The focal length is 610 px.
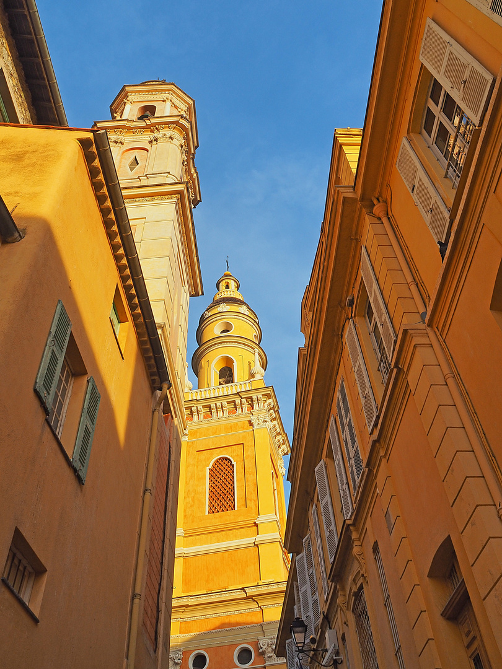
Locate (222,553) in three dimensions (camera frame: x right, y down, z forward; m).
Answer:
(-1.23, 9.56, 26.62)

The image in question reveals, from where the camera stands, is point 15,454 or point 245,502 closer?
point 15,454

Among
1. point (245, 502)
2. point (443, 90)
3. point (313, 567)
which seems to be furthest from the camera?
point (245, 502)

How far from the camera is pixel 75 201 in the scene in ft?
28.3

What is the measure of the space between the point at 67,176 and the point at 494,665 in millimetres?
7590

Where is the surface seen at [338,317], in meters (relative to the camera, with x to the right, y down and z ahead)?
(1.72, -0.34, 12.05)

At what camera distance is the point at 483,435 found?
6.28 metres

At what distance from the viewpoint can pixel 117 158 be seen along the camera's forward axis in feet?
74.0

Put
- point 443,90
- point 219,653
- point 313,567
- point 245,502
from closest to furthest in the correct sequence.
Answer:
point 443,90
point 313,567
point 219,653
point 245,502

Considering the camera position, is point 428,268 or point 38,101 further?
point 38,101

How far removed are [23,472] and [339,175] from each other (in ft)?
27.0

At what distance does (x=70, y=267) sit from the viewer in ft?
27.0

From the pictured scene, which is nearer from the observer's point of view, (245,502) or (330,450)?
(330,450)

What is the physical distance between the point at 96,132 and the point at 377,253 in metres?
4.65

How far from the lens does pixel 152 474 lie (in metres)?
12.1

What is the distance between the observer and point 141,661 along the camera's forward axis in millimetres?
10500

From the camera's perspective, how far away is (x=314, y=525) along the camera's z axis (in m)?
15.0

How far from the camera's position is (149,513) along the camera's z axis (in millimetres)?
11586

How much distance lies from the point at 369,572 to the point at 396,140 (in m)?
6.97

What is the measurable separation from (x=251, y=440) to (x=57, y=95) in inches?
862

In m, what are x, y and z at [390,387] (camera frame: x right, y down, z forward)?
(1.90, 0.72, 8.34)

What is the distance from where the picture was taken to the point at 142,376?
40.6 feet

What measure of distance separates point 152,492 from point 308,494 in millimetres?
5264
